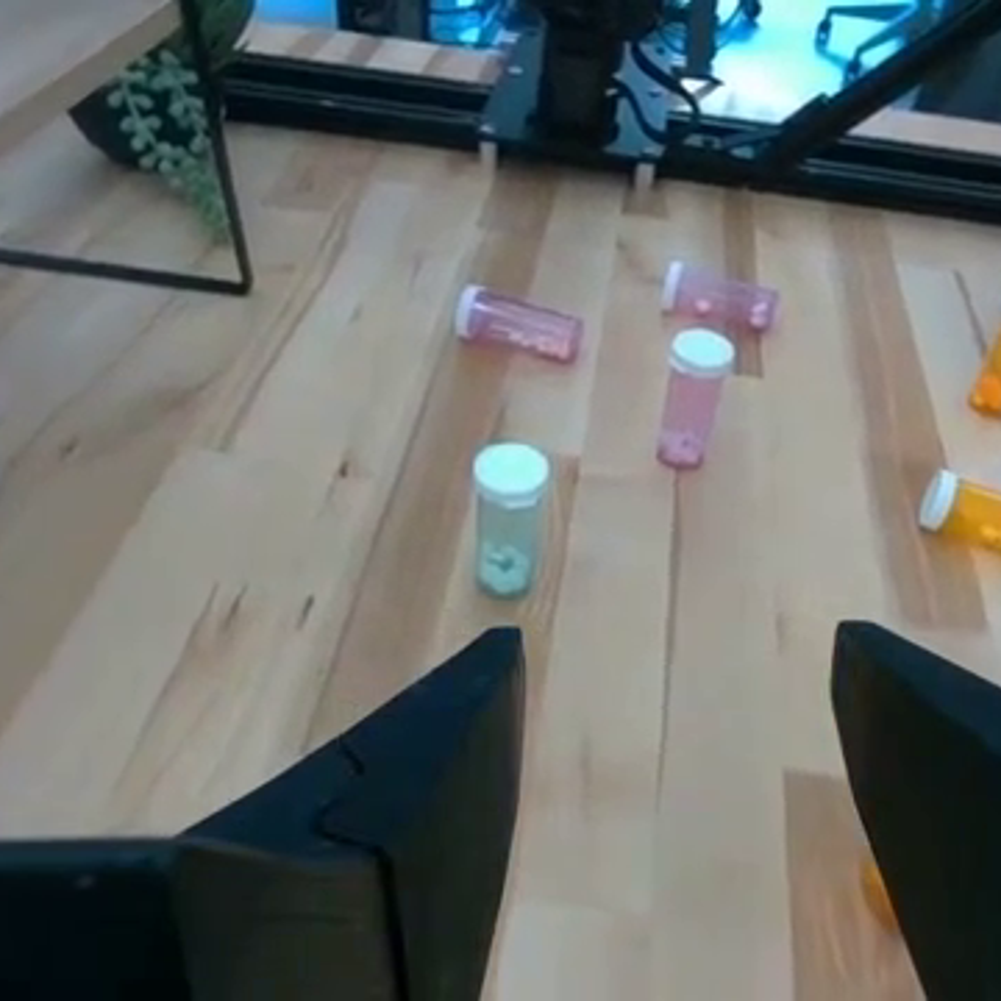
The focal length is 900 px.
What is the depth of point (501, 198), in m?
0.584
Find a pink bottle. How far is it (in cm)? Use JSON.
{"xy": [702, 362], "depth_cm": 37.6}
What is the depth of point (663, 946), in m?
0.270
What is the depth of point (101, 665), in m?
0.318
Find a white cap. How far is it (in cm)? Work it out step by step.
Location: (510, 462)
Edges: (474, 474), (549, 474)
Apparent span = 549 − 474 = 75 px
Actual span ≈ 2.6 cm
Distance from the camera = focal length × actual span / apparent span = 900 × 2.6 / 75 = 31.2 cm
